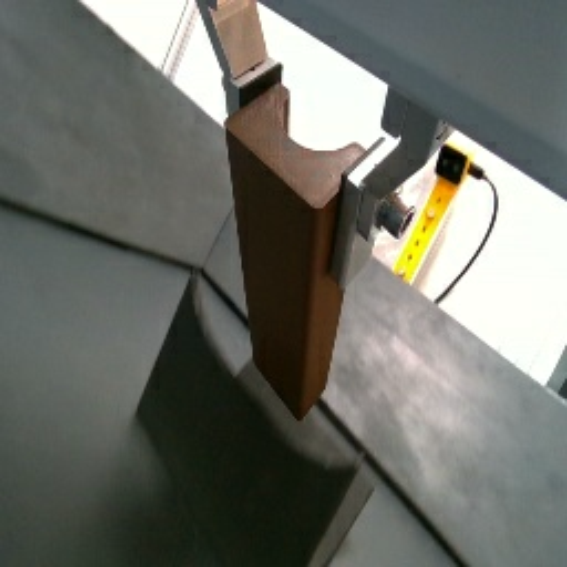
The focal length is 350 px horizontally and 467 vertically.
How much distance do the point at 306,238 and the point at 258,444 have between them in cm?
8.7

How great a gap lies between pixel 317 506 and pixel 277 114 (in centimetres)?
12.2

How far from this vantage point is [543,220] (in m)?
0.499

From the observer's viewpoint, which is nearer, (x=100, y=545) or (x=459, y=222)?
(x=100, y=545)

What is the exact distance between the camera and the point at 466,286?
1.776 ft

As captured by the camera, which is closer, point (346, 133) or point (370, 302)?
point (370, 302)

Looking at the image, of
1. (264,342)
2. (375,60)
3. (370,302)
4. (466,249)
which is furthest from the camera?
(466,249)

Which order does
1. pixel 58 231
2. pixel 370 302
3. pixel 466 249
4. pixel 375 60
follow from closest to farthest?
pixel 375 60 → pixel 58 231 → pixel 370 302 → pixel 466 249

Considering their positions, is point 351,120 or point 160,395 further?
point 351,120

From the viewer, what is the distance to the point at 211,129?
22.23 inches

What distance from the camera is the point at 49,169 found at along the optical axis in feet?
1.102

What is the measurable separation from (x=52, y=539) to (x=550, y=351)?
57.2cm

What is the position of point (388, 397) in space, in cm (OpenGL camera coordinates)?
(12.6, -9.5, -39.1)

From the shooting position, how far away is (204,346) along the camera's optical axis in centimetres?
19.0

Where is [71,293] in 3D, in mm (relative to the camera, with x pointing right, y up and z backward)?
(-160, -4, -269)

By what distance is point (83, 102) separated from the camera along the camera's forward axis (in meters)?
0.375

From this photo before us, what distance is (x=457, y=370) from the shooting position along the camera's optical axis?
40.9 centimetres

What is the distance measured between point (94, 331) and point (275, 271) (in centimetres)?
17.1

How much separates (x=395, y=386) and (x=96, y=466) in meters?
0.323

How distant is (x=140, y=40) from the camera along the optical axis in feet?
2.908

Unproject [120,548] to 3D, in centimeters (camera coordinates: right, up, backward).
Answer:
(-6.6, -8.3, -14.4)

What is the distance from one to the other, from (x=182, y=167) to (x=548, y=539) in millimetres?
517

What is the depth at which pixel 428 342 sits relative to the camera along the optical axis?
0.432 metres
